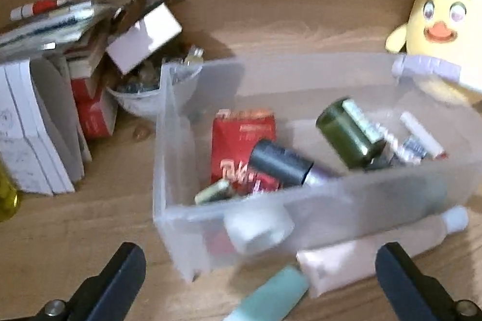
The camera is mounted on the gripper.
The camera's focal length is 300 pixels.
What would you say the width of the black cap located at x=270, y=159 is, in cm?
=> about 2.2 centimetres
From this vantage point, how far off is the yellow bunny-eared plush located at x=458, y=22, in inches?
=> about 10.4 inches
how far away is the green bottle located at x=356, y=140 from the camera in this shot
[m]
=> about 0.227 metres
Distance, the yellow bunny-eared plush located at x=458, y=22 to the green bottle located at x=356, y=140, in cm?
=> about 22.0 centimetres
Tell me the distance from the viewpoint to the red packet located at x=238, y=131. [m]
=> about 0.249 metres
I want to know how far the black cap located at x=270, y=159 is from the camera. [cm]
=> about 21.2 centimetres
